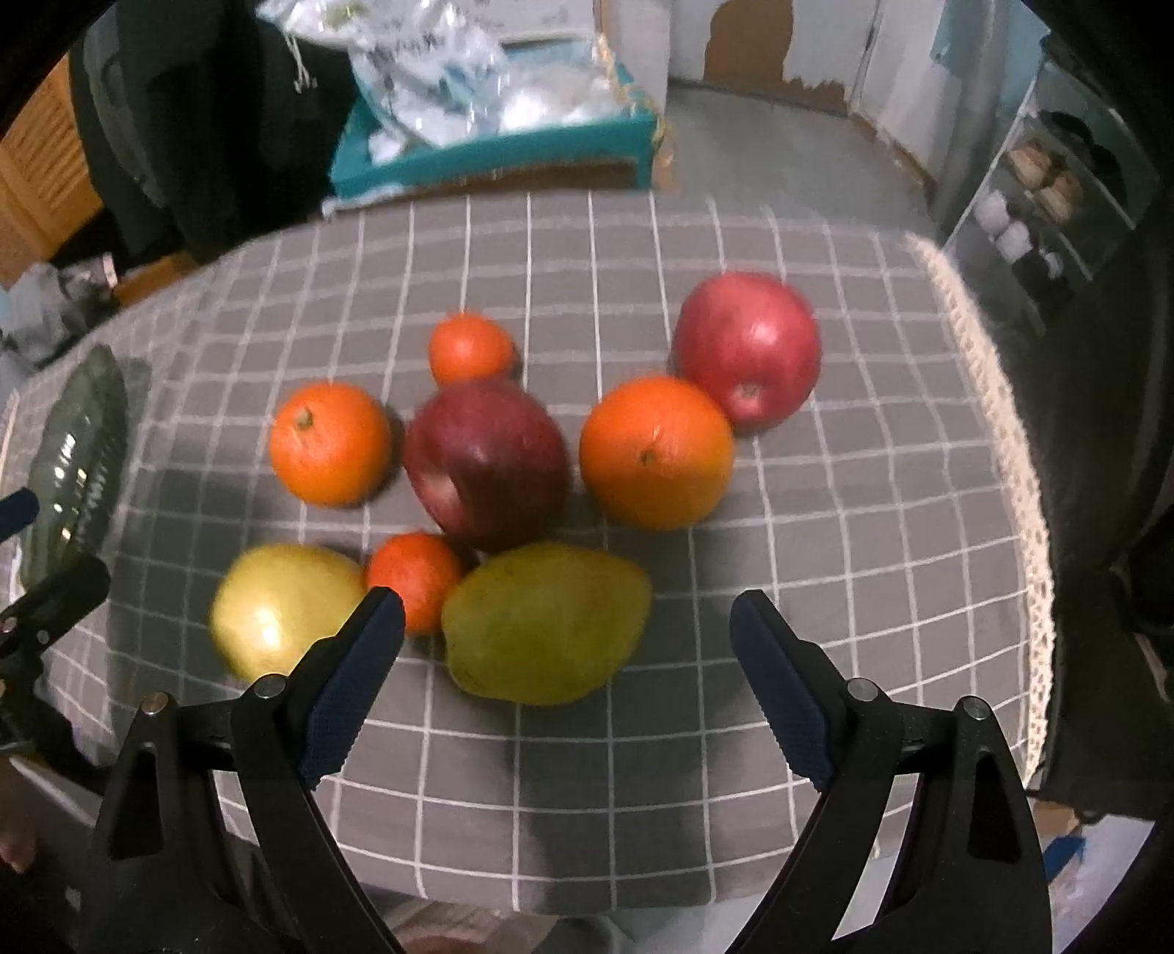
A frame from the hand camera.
Which way in the image, up or down, should the robot move the green mango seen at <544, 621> to put it at the red apple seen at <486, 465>? Answer in JSON.

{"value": "up"}

Is the large orange seen at <658, 442> less than 15 centimetres wide? Answer in JSON.

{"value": true}

Is the red apple too wide to go between the gripper's fingers at their full opening of 10 centimetres? Answer in JSON.

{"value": false}

To get the large orange seen at <658, 442> to the green mango, which way does it have to go in the frame: down or up? Answer in JSON.

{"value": "down"}

